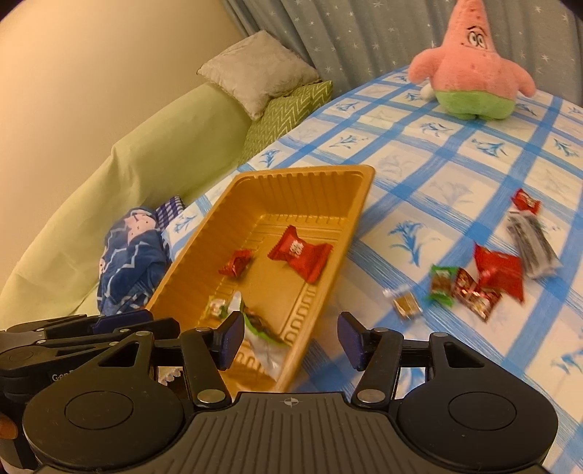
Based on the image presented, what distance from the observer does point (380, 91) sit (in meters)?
0.557

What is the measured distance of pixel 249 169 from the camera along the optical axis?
53.6cm

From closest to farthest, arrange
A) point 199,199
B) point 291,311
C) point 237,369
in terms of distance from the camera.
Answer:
point 237,369, point 291,311, point 199,199

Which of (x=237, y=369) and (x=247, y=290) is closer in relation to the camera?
(x=237, y=369)

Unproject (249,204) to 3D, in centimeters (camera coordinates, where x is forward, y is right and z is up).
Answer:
(40.3, -6.3, 7.2)

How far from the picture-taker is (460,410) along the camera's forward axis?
4.6 centimetres

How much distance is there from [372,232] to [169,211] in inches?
39.45

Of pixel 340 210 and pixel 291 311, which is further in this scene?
pixel 340 210

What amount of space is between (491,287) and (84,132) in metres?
1.657

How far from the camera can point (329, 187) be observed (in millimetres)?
329

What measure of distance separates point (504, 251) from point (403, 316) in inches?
5.44

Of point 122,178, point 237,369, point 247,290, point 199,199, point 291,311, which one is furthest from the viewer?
point 122,178

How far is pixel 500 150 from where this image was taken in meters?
0.302

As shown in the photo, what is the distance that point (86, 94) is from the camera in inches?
36.79

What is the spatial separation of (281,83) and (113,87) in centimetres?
90.2

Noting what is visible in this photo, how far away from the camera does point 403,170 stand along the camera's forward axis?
1.189 ft

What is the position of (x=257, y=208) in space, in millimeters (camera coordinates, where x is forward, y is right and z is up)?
(409, -51, 67)

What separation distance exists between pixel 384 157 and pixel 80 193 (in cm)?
135.8

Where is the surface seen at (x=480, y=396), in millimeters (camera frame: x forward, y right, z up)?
(48, 47, -36)

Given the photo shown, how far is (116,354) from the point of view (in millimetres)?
69

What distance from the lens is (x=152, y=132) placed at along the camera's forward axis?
106.4 cm

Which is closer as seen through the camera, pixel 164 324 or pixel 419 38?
pixel 164 324

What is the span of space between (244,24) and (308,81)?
560 millimetres
